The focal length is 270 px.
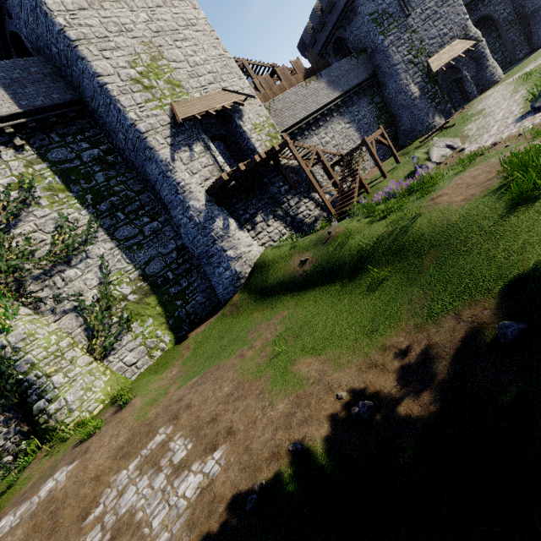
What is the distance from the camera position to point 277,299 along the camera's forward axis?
12125 mm

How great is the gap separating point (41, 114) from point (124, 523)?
17.9m

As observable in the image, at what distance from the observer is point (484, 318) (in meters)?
4.08

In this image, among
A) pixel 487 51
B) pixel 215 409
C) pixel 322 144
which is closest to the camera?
pixel 215 409

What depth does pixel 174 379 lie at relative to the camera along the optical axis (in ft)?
38.4

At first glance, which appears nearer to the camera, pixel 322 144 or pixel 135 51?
pixel 135 51

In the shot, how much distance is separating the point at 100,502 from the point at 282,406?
5.42 m

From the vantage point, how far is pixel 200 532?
171 inches

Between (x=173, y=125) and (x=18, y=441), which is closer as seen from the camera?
(x=18, y=441)

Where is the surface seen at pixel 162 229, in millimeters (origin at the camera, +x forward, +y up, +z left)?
(16531, 2506, 6587)

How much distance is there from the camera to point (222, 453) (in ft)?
18.5

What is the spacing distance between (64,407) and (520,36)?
54.4 m

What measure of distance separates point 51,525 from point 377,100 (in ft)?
118

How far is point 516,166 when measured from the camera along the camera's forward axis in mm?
5844

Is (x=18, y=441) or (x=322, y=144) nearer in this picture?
(x=18, y=441)

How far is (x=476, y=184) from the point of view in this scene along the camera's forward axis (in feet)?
24.5

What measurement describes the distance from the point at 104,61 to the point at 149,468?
17.8 m

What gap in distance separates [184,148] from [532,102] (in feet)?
57.8

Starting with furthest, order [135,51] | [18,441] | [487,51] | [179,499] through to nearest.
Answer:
[487,51] > [135,51] > [18,441] > [179,499]

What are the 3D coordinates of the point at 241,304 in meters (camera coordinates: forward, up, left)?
(14.20, -1.80, 1.53)

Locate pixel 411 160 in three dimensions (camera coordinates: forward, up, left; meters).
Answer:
(20.33, 8.29, -10.58)

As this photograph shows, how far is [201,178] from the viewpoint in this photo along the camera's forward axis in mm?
15383

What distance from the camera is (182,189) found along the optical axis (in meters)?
14.6
